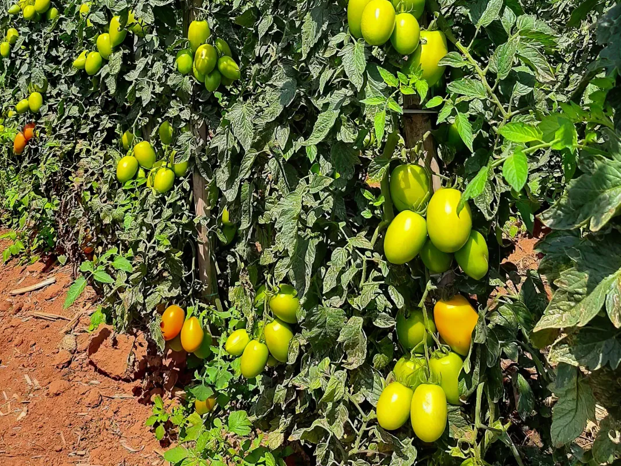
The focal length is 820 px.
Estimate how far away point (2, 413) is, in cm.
158.5
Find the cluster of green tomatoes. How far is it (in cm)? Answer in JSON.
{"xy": [268, 333], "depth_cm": 123.4}
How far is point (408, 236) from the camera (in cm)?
96.6
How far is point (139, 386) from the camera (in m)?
1.626
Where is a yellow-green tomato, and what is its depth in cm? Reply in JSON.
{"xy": [448, 220], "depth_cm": 93.3}
